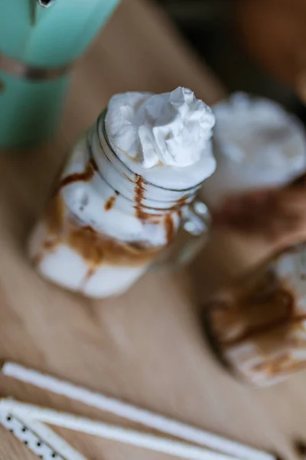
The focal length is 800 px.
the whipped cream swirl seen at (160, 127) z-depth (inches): 19.0
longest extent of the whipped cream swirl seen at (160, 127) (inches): 2.6
